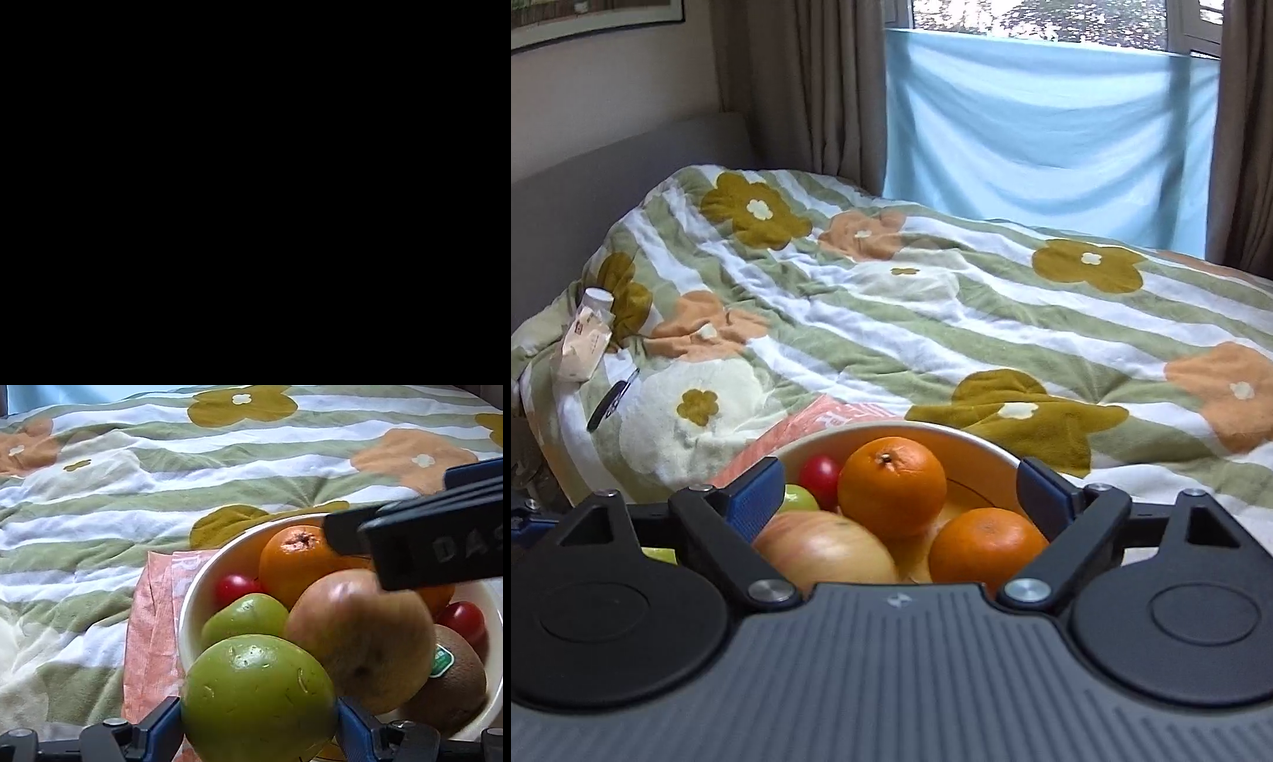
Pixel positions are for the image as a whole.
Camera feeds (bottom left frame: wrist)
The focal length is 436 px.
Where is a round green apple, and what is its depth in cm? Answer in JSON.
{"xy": [257, 712], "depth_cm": 12.2}
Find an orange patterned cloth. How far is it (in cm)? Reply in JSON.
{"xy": [152, 645], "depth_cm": 26.6}
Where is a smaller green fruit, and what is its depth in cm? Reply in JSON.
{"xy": [243, 619], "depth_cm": 22.3}
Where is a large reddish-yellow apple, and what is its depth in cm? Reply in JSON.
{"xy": [357, 639], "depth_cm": 16.4}
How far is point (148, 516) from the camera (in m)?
0.71
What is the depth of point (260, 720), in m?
0.12
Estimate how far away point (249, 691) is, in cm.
12.4
